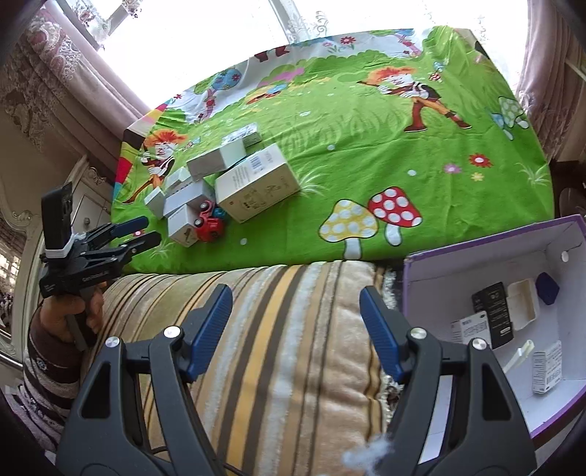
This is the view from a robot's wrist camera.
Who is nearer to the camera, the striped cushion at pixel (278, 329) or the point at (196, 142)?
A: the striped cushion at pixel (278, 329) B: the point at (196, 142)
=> A
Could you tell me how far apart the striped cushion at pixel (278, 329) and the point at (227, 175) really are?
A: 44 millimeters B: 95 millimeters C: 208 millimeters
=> C
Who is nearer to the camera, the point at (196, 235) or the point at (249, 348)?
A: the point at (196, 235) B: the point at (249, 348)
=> B
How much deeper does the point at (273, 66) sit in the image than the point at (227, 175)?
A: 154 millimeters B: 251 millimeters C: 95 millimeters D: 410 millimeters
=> B
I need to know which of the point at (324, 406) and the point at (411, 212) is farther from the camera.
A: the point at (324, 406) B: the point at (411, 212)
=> B
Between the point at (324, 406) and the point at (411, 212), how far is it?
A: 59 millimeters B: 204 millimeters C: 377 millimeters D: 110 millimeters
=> B
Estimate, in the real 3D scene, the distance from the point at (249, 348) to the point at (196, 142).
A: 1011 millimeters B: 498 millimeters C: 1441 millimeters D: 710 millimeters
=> B
